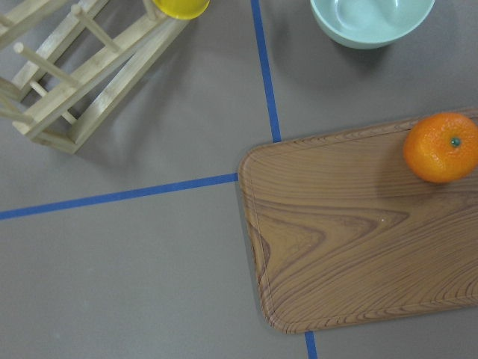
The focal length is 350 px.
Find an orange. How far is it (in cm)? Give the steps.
Location: (441, 146)
Opposite edges: (440, 113), (440, 182)
Apparent size = 182 - 113 = 69 px
Real size ≈ 7.1 cm
Distance = focal length · real size / apparent size = 350 · 7.1 / 69 = 36.0 cm
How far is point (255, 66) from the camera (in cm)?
42.1
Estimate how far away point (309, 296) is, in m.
0.383
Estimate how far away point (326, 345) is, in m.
0.389
